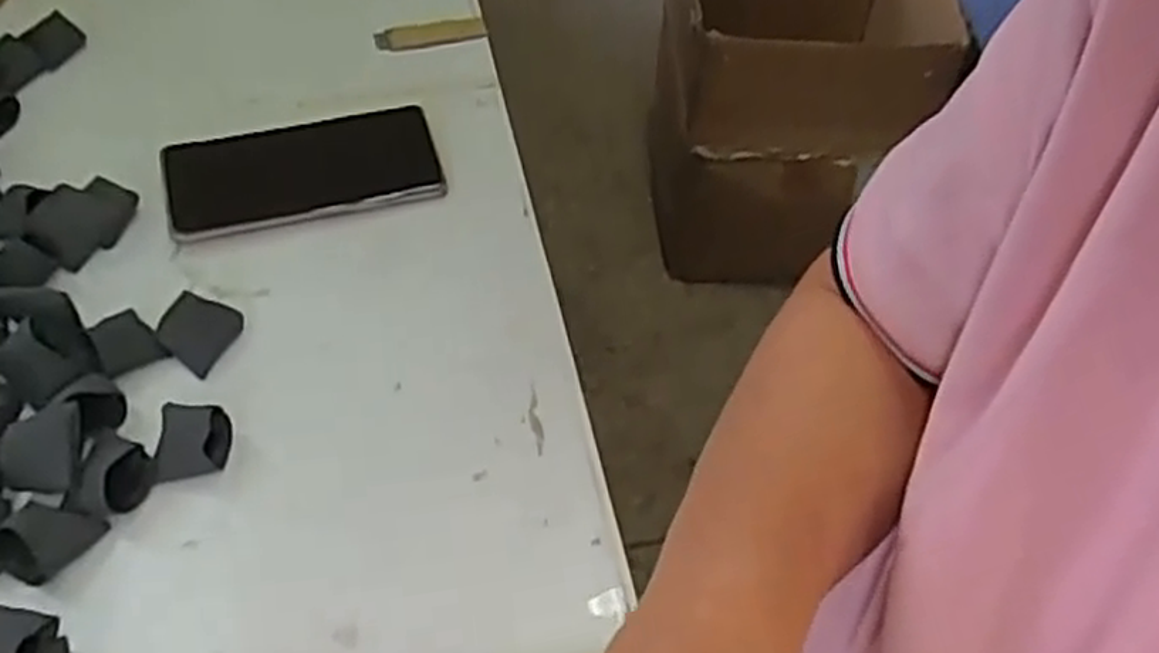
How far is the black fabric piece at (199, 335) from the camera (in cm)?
55.4
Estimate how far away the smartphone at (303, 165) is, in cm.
62.5
